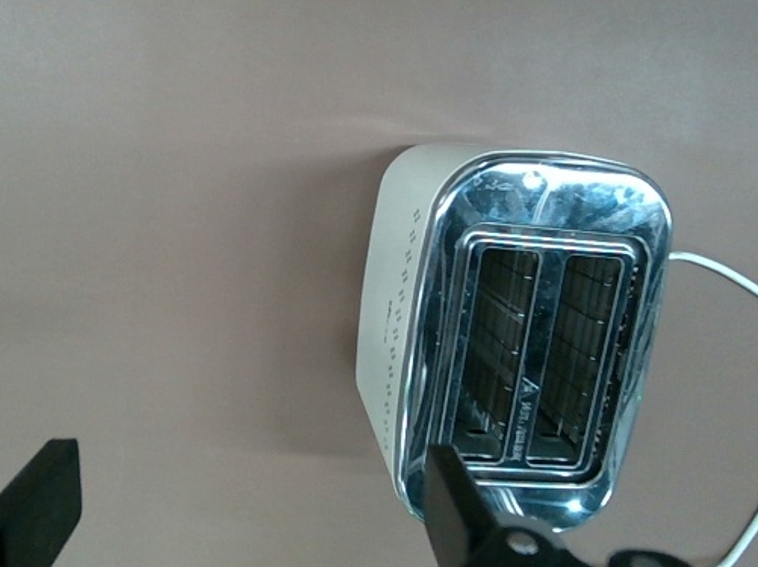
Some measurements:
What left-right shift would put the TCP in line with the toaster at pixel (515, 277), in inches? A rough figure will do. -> Maybe 6 inches right.
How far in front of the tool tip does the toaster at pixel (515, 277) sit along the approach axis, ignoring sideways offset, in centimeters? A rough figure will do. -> 21 centimeters ahead.
